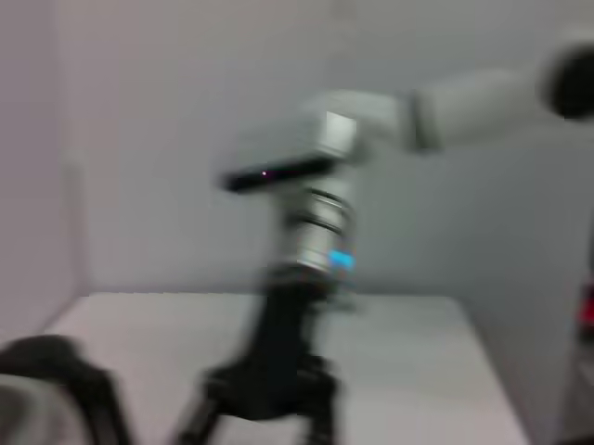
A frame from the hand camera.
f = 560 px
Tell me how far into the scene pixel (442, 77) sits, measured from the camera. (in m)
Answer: approximately 0.773 meters
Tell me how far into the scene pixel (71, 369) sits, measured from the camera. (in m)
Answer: approximately 0.467 meters
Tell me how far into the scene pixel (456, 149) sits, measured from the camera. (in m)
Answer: approximately 0.799 meters
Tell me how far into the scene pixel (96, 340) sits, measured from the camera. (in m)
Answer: approximately 0.751 meters
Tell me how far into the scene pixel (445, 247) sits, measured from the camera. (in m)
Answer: approximately 0.844 meters
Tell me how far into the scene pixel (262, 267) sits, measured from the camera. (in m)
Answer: approximately 0.867 meters
